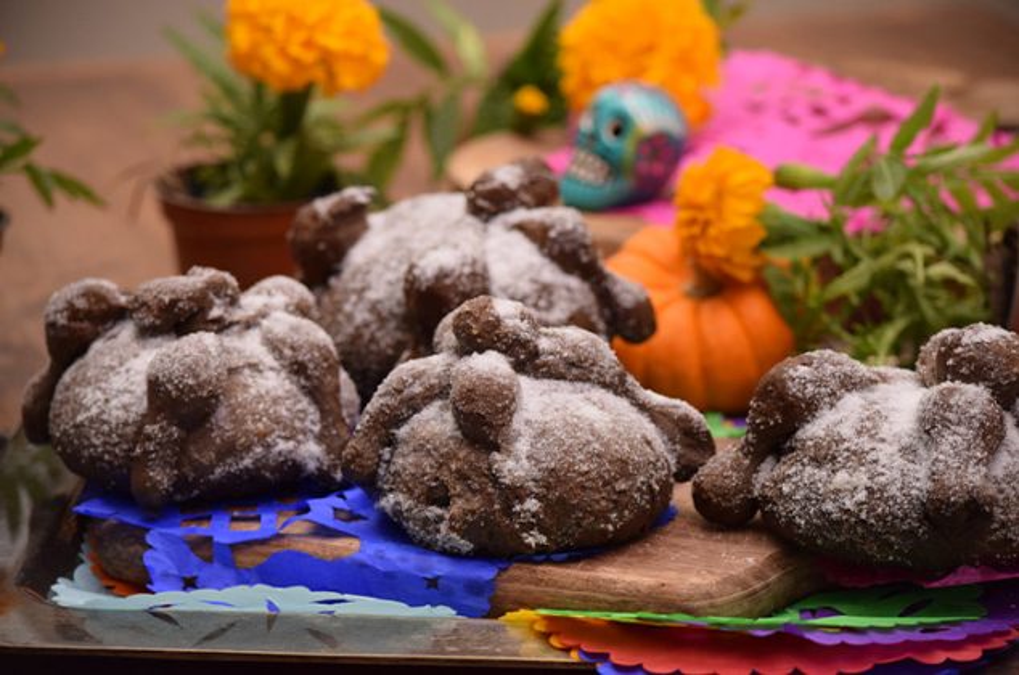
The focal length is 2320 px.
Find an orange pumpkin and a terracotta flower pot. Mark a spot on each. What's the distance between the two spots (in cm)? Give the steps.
Orange pumpkin: at (699, 327), depth ~ 98.1 cm
Terracotta flower pot: at (227, 232), depth ~ 110.0 cm
Offset across the image ~ 21.9 cm
Depth offset = 110.0 - 98.1 = 11.9 cm
Straight-line distance = sqrt(offset across the image**2 + depth offset**2) = sqrt(21.9**2 + 11.9**2) = 24.9 cm
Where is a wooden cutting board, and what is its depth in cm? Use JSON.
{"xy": [592, 580], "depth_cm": 79.0}
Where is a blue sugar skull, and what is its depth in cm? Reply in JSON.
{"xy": [624, 148], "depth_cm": 109.4}
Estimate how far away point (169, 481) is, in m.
0.826
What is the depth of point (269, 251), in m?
1.108
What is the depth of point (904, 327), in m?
0.951
